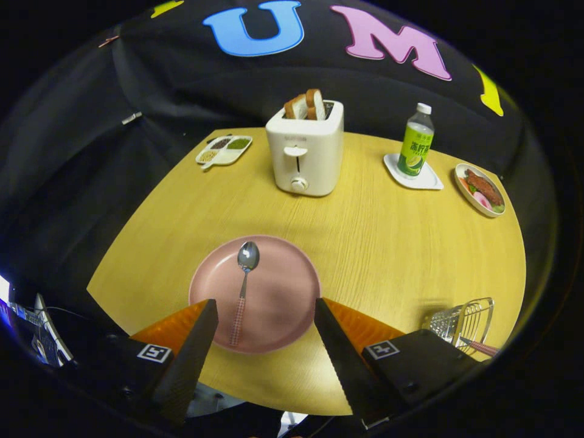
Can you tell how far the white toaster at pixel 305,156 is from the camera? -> 31.9 centimeters
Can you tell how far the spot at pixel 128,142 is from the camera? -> 61.2 centimeters
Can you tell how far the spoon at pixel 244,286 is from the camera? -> 28.1 centimeters
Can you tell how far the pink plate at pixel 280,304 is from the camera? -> 26.2 centimeters
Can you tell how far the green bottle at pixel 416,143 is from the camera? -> 32.8 centimeters
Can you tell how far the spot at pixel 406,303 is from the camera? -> 24.3 centimeters
